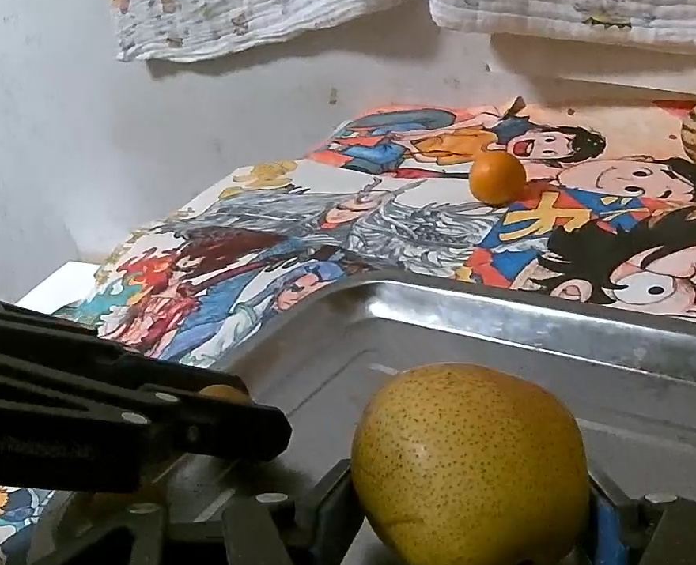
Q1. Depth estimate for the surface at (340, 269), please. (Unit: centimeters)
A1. Roughly 32.2 centimeters

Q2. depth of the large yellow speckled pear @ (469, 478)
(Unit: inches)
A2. Roughly 4.1 inches

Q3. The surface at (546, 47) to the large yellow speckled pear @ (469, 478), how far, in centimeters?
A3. Roughly 42.6 centimeters

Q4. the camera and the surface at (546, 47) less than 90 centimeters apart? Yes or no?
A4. Yes

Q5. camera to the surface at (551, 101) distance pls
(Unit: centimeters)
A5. Roughly 48.3 centimeters

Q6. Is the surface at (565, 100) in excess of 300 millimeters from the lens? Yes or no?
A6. Yes

